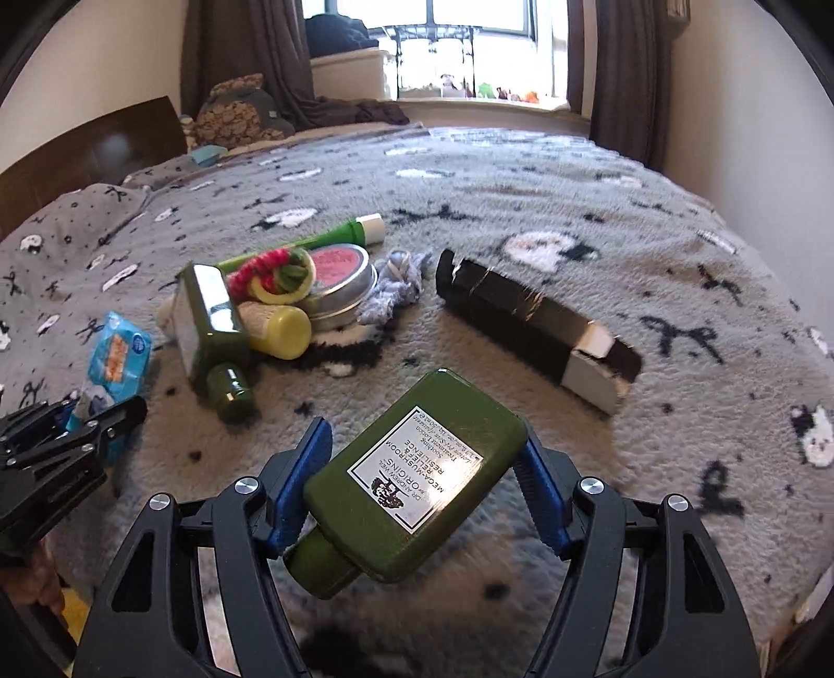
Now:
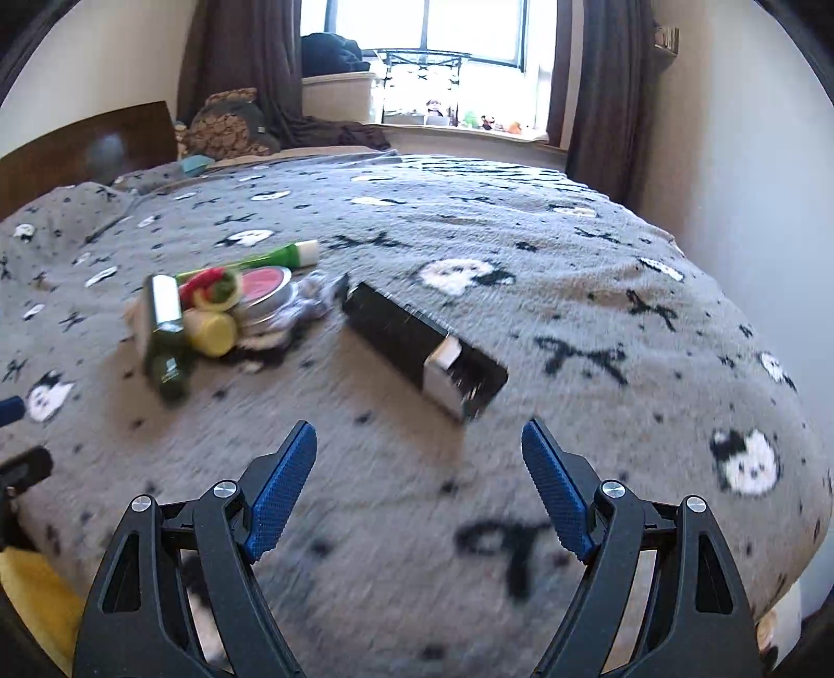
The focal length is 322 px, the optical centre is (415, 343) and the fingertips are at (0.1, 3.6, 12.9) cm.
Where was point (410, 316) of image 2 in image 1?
[542, 298]
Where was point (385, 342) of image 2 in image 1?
[507, 329]
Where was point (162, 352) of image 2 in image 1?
[222, 361]
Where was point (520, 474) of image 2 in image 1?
[674, 467]
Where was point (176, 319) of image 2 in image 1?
[233, 318]
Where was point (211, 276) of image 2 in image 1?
[274, 260]
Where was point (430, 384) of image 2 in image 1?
[575, 375]
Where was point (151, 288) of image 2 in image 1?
[194, 282]
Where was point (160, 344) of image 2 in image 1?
[218, 350]
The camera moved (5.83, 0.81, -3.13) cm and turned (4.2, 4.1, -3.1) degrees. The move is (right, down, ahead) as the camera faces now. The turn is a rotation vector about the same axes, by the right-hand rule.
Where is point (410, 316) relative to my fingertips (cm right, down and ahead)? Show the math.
Same point in image 1: (542, 298)
Lens distortion: small
Corrected for the turn = (542, 298) rotated by (-4.2, -4.1, 3.1) degrees = (517, 329)
Parallax in x = 517 - 410 = 107 px
Pixels from centre = 517 - 415 = 102 px
Depth = (focal length * move right - pixels from centre * move ahead) / parallax = (322 * 5.83 - 102 * (-3.13)) / 107 = (1877.26 - (-319.26)) / 107 = 2196.52 / 107 = 20.5 cm
Right of the camera = (x - centre x) * depth / focal length = (410 - 415) * 20.5 / 322 = -0.3 cm
Down from the camera = (y - centre y) * depth / focal length = (316 - 343) * 20.5 / 322 = -1.7 cm
From the fingertips = (right, down, depth) - fingertips = (-0.3, -1.7, 20.5) - (0.1, 3.6, 12.9) = (-0.4, -5.3, 7.6) cm
Between the fingers? no
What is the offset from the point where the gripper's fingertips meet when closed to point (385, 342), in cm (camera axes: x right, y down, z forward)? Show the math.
Same point in image 1: (507, 329)
Lens distortion: small
Corrected for the turn = (507, 329) rotated by (-4.2, -4.1, 3.1) degrees = (483, 357)
Parallax in x = 483 - 385 = 98 px
Pixels from centre = 483 - 415 = 68 px
Depth = (focal length * move right - pixels from centre * move ahead) / parallax = (322 * 5.83 - 68 * (-3.13)) / 98 = (1877.26 - (-212.84)) / 98 = 2090.1 / 98 = 21.3 cm
Right of the camera = (x - centre x) * depth / focal length = (385 - 415) * 21.3 / 322 = -2.0 cm
Down from the camera = (y - centre y) * depth / focal length = (342 - 343) * 21.3 / 322 = -0.1 cm
From the fingertips = (right, down, depth) - fingertips = (-2.0, -0.1, 21.3) - (0.1, 3.6, 12.9) = (-2.1, -3.7, 8.4) cm
Between the fingers? no
